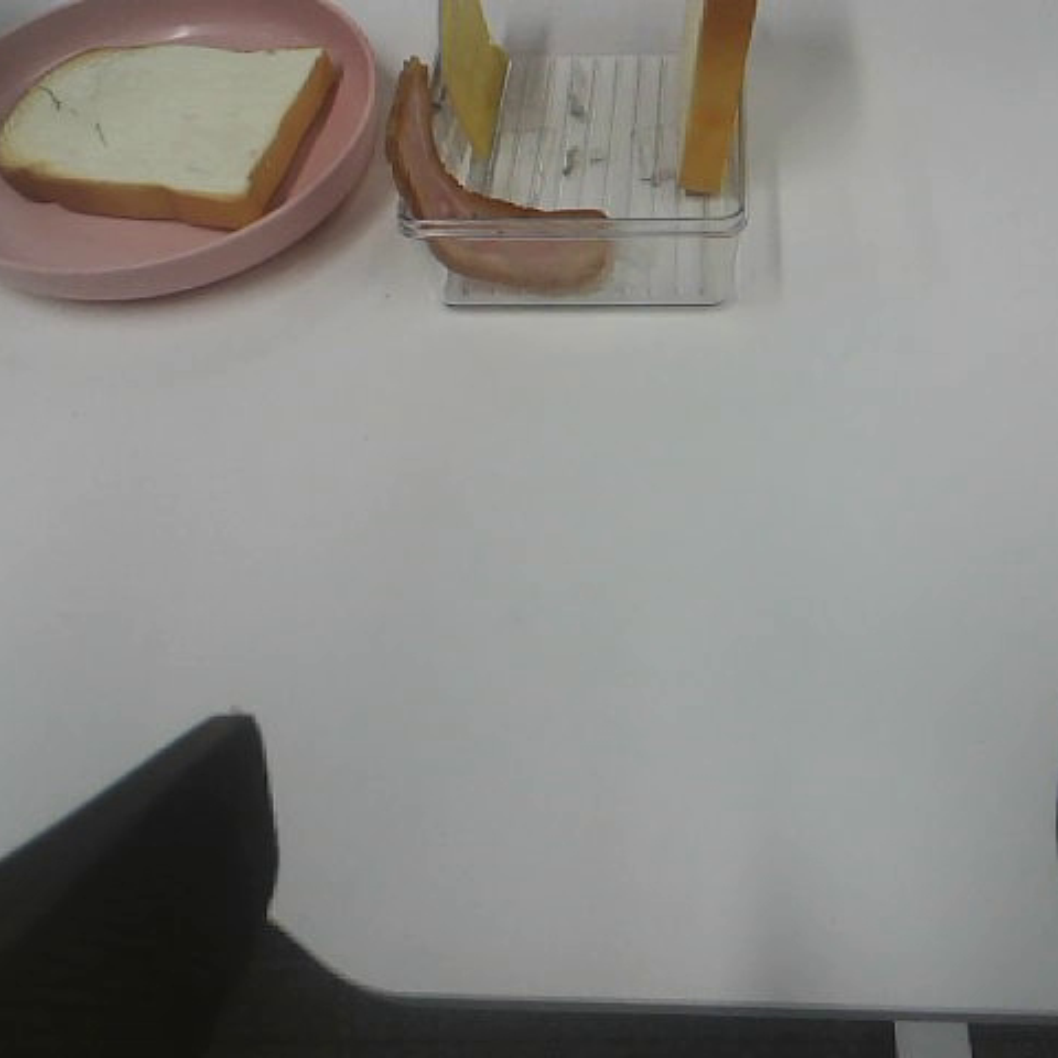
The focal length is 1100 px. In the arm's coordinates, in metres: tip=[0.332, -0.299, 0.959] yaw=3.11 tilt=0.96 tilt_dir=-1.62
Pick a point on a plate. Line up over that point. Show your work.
Plate: pixel (56, 252)
Spot straight below the gripper: (618, 1051)
Offset right in the picture: about -0.234 m
Offset up in the picture: about 0.303 m
Picture right, in the arm's axes = (cos(yaw), sin(yaw)) = (cos(3.11), sin(3.11)) = (-1.000, 0.032)
Picture up, in the arm's axes = (-sin(yaw), cos(yaw)) = (-0.032, -1.000)
Move = offset right * picture right + offset up * picture up = -0.234 * (-1.000, 0.032) + 0.303 * (-0.032, -1.000) = (0.224, -0.310) m
New position = tip + move = (0.332, -0.299) + (0.224, -0.310) = (0.556, -0.609) m
Length of the move = sqrt(0.224^2 + (-0.310)^2) = 0.382 m
Lined up to begin with (within 0.02 m)? 0.382 >= 0.02, so no
